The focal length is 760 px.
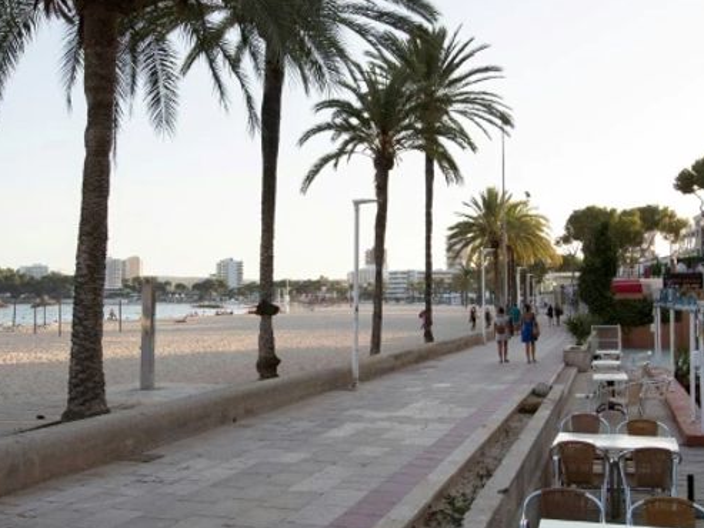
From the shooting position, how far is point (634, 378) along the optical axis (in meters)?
15.7

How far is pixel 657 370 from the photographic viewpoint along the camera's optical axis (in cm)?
1573

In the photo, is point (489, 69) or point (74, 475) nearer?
point (74, 475)

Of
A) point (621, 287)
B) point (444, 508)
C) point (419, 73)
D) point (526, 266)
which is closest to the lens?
point (444, 508)

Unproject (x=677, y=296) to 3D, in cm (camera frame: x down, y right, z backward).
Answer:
(55, 560, -1296)

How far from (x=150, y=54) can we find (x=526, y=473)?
10.2 meters

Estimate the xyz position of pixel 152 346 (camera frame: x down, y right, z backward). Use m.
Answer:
(1.52, -3.69, -14.02)

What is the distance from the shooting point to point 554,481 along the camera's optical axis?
7.49 metres

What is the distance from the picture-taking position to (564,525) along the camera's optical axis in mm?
4461

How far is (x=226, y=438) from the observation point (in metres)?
9.16

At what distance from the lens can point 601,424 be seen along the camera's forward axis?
814cm

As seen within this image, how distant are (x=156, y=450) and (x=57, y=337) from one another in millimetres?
36364

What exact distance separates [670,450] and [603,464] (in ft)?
2.62

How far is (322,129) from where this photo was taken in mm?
21025

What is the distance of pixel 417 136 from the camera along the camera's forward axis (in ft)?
73.2

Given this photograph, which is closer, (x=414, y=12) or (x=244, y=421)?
(x=244, y=421)

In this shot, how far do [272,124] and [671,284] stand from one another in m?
8.06

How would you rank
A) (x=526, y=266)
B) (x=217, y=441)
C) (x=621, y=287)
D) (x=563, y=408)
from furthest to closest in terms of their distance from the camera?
(x=526, y=266) → (x=621, y=287) → (x=563, y=408) → (x=217, y=441)

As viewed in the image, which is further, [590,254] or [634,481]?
[590,254]

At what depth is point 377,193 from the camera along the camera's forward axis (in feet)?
71.1

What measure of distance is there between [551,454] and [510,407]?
4120 mm

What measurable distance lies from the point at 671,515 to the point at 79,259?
23.9ft

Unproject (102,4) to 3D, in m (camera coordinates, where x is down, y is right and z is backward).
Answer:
(-3.14, -3.03, -9.25)
